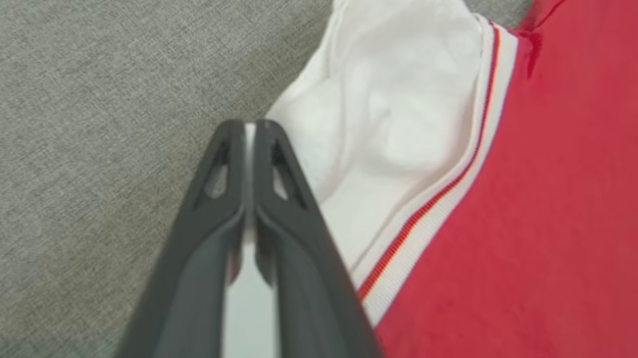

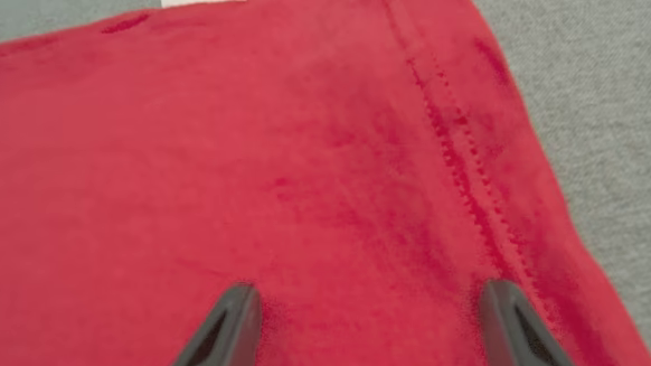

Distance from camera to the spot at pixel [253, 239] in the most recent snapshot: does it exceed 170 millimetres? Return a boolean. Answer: false
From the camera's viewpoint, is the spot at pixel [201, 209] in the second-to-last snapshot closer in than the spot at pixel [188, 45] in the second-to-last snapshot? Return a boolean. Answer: true
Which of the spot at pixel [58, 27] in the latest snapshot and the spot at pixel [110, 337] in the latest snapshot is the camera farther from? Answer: the spot at pixel [58, 27] in the latest snapshot
